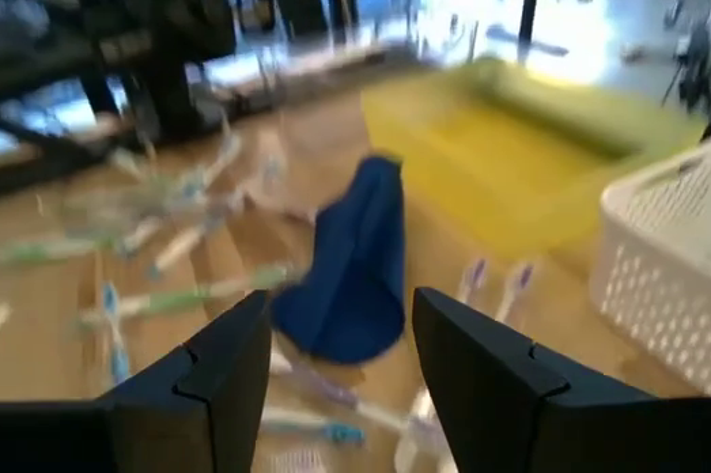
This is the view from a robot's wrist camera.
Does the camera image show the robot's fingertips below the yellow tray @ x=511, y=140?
Yes.
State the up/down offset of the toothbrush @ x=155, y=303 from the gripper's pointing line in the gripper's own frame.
Down by 13.3 cm.
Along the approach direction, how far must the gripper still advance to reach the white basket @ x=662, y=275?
~11.5 cm.
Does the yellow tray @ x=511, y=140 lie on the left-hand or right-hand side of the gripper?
Right.
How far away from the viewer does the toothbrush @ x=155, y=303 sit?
~36.9 cm.
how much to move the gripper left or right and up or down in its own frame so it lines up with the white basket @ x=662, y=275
Right by 17.9 cm and down by 5.0 cm.
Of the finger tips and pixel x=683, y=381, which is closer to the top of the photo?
The finger tips.
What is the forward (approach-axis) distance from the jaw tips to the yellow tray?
~39.3 cm.
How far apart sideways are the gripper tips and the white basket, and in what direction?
Right by 17.9 cm.
